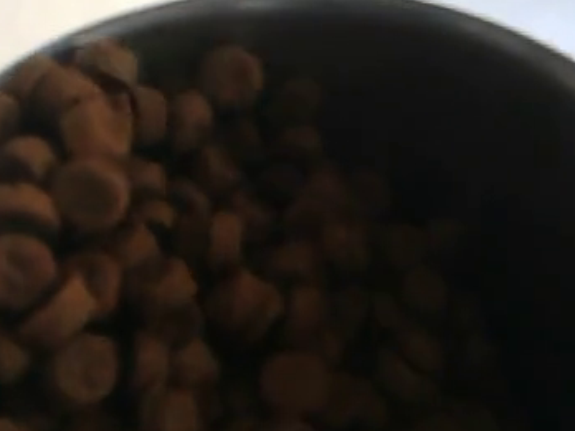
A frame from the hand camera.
Tell me the distance between the camera and the point at column 232, row 45.
1: 8.1cm 2: 11.8cm 3: 17.2cm
2
Calculate the distance from the point at column 217, row 354 to the point at column 289, row 403. Measure in centimetres.
1.7cm
Where along the depth axis is the point at column 318, row 331, counting from the camera?
1: 10.7cm 2: 15.4cm 3: 7.4cm
1
does the point at column 289, row 403 exceed 20cm in distance from the camera
1: No 2: Yes
1
What distance separates the point at column 407, row 397 from the camera?
1: 46.6cm 2: 17.0cm 3: 28.1cm 4: 10.3cm
4
